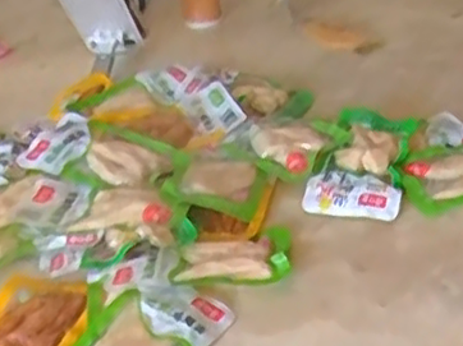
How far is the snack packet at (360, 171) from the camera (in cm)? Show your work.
Edges: (372, 110), (348, 218)
Physical size ≈ 9.9 cm
Apparent size = sqrt((372 - 348)^2 + (218 - 110)^2) = 111 px
Focal length ≈ 790 px
Distance = focal length * physical size / apparent size = 790 * 9.9 / 111 = 70.5 cm
